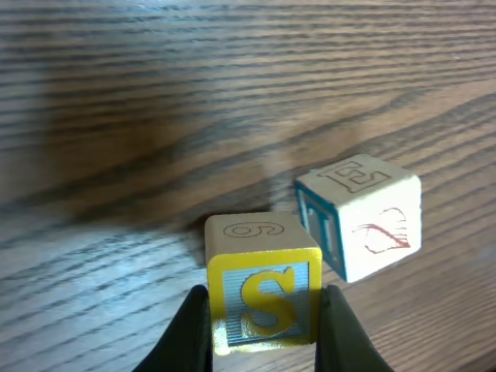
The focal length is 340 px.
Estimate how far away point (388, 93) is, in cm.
12.7
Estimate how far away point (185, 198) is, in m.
0.112
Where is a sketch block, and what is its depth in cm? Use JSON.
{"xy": [360, 194], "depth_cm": 10.2}
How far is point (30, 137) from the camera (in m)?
0.090
